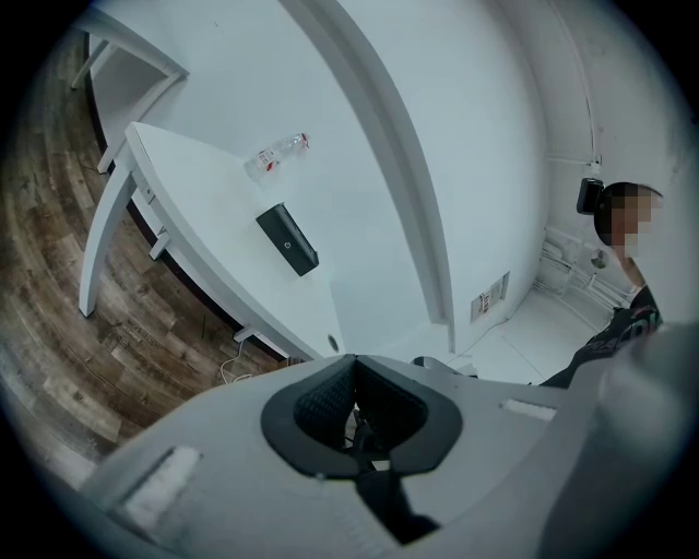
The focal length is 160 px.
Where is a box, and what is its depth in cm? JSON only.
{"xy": [287, 238], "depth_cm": 48.1}
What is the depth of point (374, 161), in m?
0.703
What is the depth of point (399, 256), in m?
1.003
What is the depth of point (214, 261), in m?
0.217
